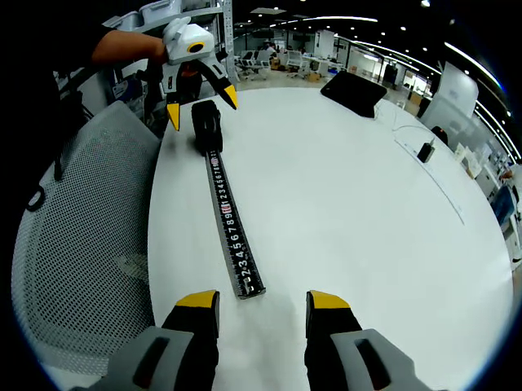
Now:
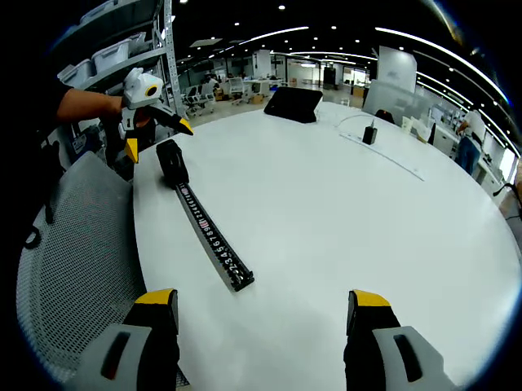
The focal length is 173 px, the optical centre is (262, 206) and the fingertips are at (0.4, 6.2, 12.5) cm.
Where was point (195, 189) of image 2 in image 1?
[225, 162]
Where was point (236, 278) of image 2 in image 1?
[245, 287]
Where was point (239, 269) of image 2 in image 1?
[252, 277]
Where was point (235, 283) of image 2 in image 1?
[243, 292]
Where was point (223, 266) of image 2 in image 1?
[234, 268]
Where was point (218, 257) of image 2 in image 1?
[232, 256]
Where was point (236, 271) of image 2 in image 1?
[248, 279]
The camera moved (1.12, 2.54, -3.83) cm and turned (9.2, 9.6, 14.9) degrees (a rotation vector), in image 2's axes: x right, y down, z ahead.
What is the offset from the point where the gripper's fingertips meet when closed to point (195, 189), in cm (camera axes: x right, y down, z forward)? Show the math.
Match in image 1: (225, 162)
Lens distortion: small
Without the rotation = (225, 162) rotated by (-9.2, -9.6, -14.9) degrees = (188, 204)
Parallax in y = 204 - 189 = 15 px
Pixels from centre = 204 - 206 = -2 px
Depth = (focal length × move down - pixels from centre × move ahead) / parallax = (173 × 2.54 - (-2) × (-3.83)) / 15 = (439.42 - 7.66) / 15 = 431.76 / 15 = 28.8 cm
Right of the camera ≈ -11.9 cm
Down from the camera ≈ -3.0 cm
Offset = (right, down, depth) - fingertips = (-11.9, -3.0, 28.8) - (0.4, 6.2, 12.5) = (-12.3, -9.2, 16.3) cm
Would closing now pinch that exact spot? no
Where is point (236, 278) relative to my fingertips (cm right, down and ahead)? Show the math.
Match in image 1: (245, 287)
Lens distortion: small
Without the rotation = (245, 287) rotated by (-9.2, -9.6, -14.9) degrees = (240, 332)
Parallax in y = 332 - 278 = 54 px
Pixels from centre = 332 - 206 = 126 px
Depth = (focal length × move down - pixels from centre × move ahead) / parallax = (173 × 2.54 - 126 × (-3.83)) / 54 = (439.42 - (-482.58)) / 54 = 922 / 54 = 17.1 cm
Right of the camera ≈ -2.8 cm
Down from the camera ≈ 7.7 cm
Offset = (right, down, depth) - fingertips = (-2.8, 7.7, 17.1) - (0.4, 6.2, 12.5) = (-3.2, 1.5, 4.6) cm
Would closing now pinch that exact spot? no
